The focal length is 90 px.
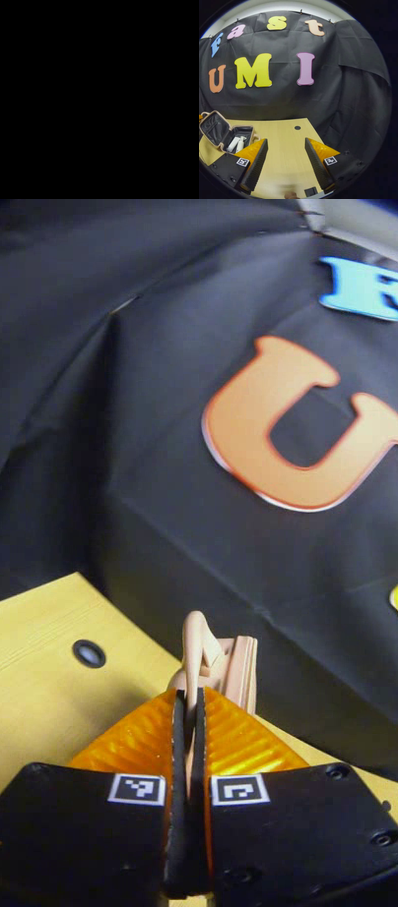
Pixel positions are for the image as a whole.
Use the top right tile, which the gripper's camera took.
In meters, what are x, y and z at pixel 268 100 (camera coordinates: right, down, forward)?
(-0.262, 0.003, 0.769)

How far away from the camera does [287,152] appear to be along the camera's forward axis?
491 mm

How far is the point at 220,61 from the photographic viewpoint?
51.4cm

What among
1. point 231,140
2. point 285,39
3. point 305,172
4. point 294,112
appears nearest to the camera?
point 305,172

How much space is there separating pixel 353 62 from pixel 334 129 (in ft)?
3.065

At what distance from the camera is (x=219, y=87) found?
0.597 m

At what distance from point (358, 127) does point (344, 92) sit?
18.34 inches

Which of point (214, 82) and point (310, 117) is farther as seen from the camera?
point (310, 117)

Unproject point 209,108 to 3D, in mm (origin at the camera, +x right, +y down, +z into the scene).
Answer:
(-963, 83, 619)

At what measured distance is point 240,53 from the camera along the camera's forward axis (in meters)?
0.571

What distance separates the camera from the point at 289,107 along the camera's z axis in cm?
84.9

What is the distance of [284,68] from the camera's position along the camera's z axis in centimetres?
72.3

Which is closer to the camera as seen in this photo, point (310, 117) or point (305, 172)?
point (305, 172)

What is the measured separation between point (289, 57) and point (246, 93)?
51.4cm

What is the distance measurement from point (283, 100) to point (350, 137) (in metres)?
0.900

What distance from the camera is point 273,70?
705 mm

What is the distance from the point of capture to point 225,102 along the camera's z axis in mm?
658
